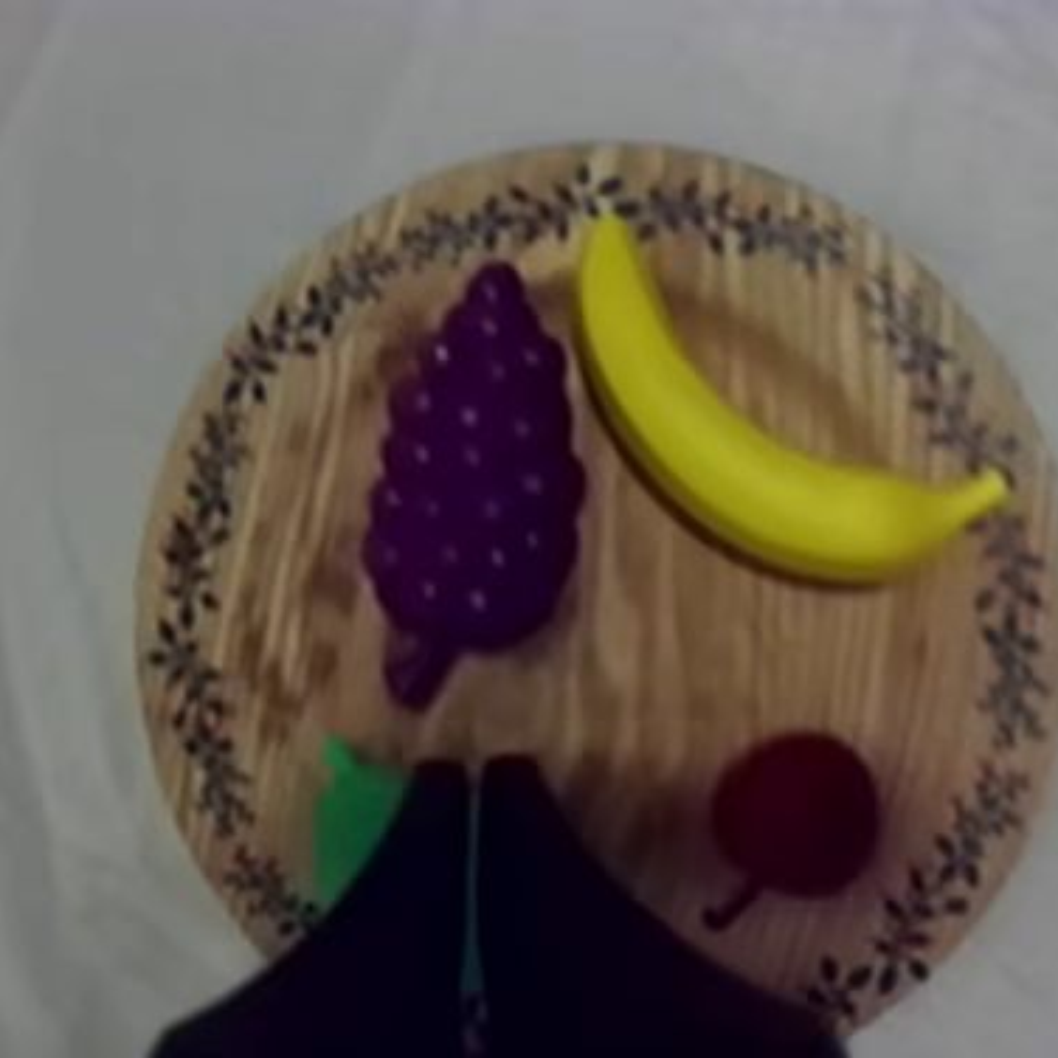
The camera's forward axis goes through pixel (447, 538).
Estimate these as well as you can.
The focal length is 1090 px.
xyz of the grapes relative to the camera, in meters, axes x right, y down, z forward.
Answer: (0.010, -0.010, 0.336)
